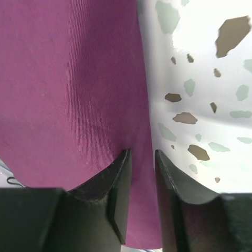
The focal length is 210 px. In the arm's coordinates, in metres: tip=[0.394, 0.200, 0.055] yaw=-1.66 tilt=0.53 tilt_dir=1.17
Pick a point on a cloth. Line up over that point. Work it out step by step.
Cloth: pixel (61, 78)
Going straight down, the gripper lands at: (146, 148)
Offset right in the picture ≈ -0.049 m
Offset up in the picture ≈ 0.053 m
Picture right, in the arm's axes = (cos(yaw), sin(yaw)) = (cos(-1.66), sin(-1.66)) = (-0.089, -0.996)
Picture up, in the arm's axes = (-sin(yaw), cos(yaw)) = (0.996, -0.089)
Move = offset right × picture right + offset up × picture up = -0.049 × (-0.089, -0.996) + 0.053 × (0.996, -0.089) = (0.057, 0.044) m
Goal = tip + move = (0.394, 0.200) + (0.057, 0.044) = (0.451, 0.244) m
Length of the move = √(0.057² + 0.044²) = 0.072 m
Lined up to begin with (within 0.02 m)? 0.072 ≥ 0.02, so no
